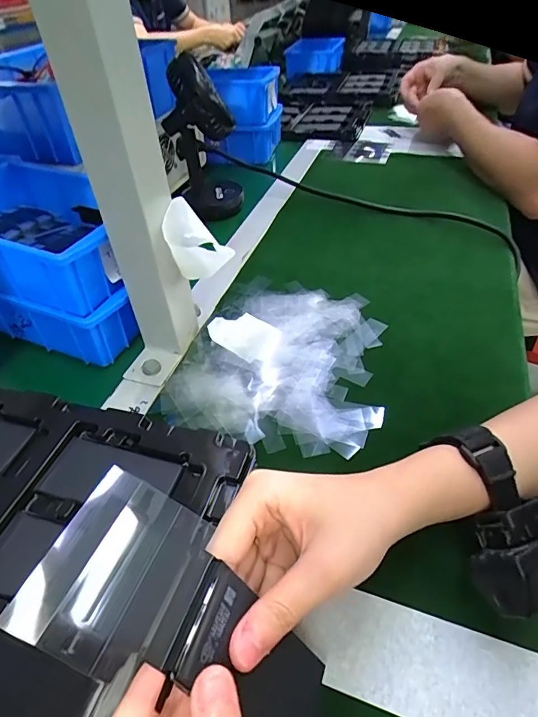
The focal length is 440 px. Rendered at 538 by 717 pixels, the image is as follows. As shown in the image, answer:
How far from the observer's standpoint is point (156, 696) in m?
0.155

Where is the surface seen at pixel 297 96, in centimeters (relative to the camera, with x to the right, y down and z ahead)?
(10.0, -93.0, 155.7)

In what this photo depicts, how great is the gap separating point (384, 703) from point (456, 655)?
0.155 ft

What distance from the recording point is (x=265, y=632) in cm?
18.2

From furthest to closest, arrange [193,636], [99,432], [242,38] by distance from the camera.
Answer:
[242,38] > [99,432] > [193,636]

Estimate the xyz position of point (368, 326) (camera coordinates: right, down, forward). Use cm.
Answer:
(9.9, -3.2, 43.9)

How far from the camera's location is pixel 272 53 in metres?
1.295

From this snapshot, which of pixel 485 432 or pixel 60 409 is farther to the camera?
pixel 60 409

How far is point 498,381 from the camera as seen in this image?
37.2cm

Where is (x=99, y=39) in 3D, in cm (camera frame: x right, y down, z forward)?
(-9.7, -18.2, 25.1)

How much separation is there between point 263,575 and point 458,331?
0.313 m

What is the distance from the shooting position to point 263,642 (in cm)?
18.1

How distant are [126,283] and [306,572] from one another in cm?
28.0

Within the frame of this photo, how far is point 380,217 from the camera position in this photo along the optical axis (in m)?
0.665

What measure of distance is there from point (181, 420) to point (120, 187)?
0.604 feet

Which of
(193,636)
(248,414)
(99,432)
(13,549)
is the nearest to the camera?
(193,636)

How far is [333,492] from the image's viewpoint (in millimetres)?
219

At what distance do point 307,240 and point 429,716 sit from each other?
21.73 inches

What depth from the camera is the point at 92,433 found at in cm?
32.1

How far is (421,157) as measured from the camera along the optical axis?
1.056m

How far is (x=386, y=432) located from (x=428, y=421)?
37mm

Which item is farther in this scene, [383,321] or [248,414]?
[383,321]

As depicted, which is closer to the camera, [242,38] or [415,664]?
[415,664]
